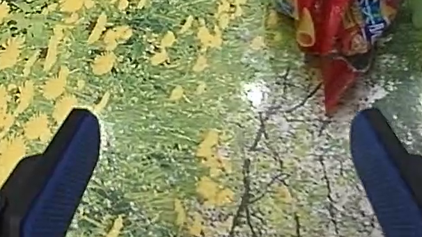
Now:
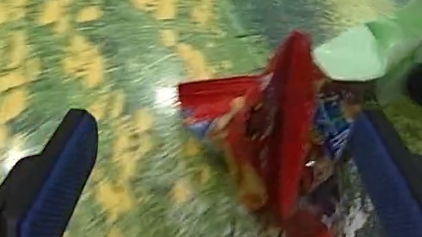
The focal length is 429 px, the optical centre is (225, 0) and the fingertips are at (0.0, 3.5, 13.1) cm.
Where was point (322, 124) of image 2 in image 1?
[364, 13]
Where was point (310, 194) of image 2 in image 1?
[346, 56]
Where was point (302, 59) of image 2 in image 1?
out of view
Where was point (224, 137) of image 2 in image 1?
out of view
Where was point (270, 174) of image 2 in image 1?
[319, 22]
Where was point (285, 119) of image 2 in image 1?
out of view
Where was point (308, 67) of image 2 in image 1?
out of view
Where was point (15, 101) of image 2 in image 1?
out of view
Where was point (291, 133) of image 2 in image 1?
out of view
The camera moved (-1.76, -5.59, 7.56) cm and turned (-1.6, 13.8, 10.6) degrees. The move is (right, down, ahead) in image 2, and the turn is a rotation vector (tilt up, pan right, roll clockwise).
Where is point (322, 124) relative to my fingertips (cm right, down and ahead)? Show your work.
Same point in image 1: (364, 13)
Lens distortion: small
Corrected for the turn = (364, 13) rotated by (1.6, -13.8, -10.6) degrees = (256, -15)
Disparity in y = -15 − 124 = -139 px
Pixels from centre = -15 − 0 = -15 px
Depth = (focal length × move down − pixels from centre × move ahead) ÷ disparity = (429 × (-5.59) − (-15) × 7.56) ÷ (-139) = (-2398.11 − (-113.4)) ÷ (-139) = -2284.71 ÷ (-139) = 16.4 cm
Right of the camera ≈ 3.9 cm
Down from the camera ≈ 5.0 cm
Offset = (right, down, depth) − fingertips = (3.9, 5.0, 16.4) − (0.0, 3.5, 13.1) = (3.9, 1.5, 3.3) cm
Between the fingers? no
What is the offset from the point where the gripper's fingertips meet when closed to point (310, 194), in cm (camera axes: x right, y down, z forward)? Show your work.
Same point in image 1: (346, 56)
Lens distortion: too large to triangulate
Depth ≈ 14.3 cm
Right of the camera ≈ 3.1 cm
Down from the camera ≈ 7.1 cm
Offset = (right, down, depth) − fingertips = (3.1, 7.1, 14.3) − (0.0, 3.5, 13.1) = (3.1, 3.6, 1.2) cm
Between the fingers? no
